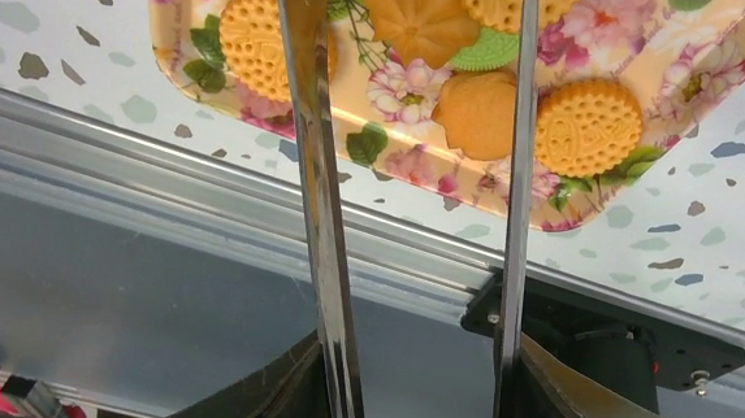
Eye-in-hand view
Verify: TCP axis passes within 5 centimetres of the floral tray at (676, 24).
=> nope
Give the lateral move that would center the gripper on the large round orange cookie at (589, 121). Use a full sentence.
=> Laterally, the large round orange cookie at (589, 121) lies away from the gripper tips by 7.1 centimetres right.
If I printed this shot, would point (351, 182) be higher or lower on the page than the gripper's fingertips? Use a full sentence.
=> In the shot, point (351, 182) appears higher than the gripper's fingertips.
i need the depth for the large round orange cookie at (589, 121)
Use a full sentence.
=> Relative to the camera, the large round orange cookie at (589, 121) sits at a depth of 21.2 centimetres.
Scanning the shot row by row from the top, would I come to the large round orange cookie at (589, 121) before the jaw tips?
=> Yep.
